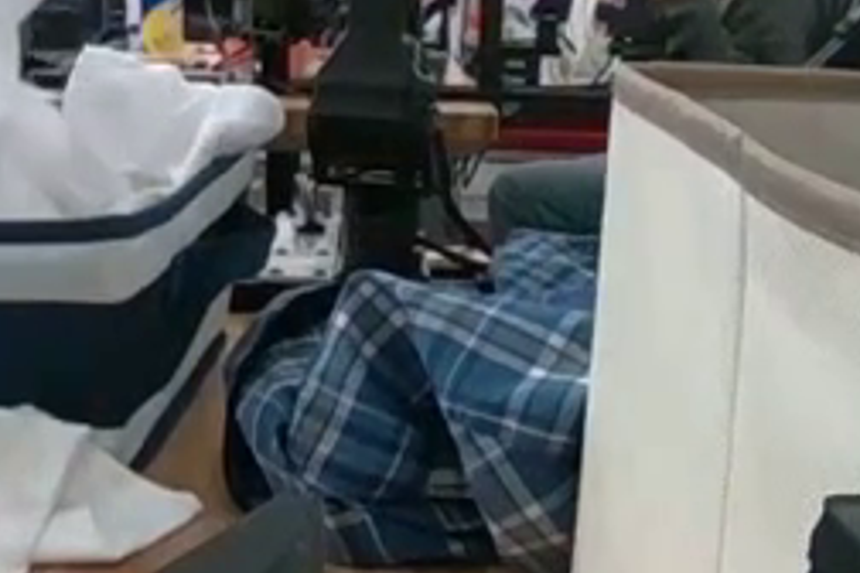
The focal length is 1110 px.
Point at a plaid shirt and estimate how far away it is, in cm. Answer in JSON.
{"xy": [407, 383], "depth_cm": 43.4}
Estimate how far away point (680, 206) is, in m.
0.26
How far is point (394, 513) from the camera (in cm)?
43.8
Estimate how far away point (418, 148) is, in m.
0.69
